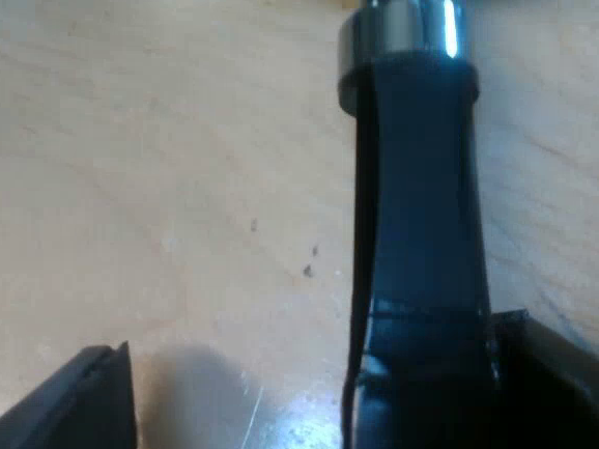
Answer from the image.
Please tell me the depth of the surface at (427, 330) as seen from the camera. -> Roughly 10.2cm.
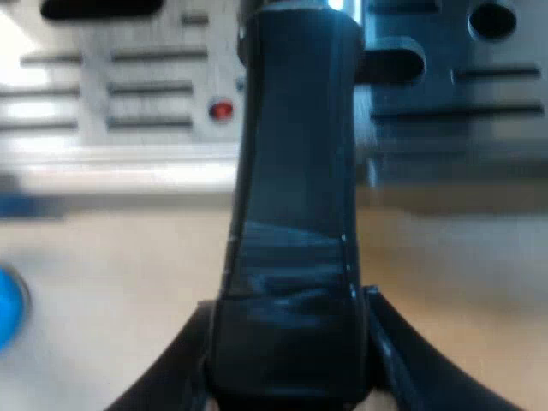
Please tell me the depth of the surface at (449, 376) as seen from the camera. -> Roughly 7.3cm.
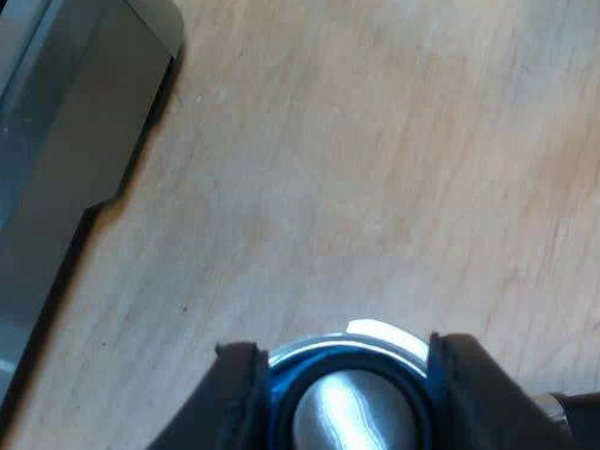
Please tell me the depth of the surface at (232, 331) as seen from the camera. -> Roughly 23.5cm.
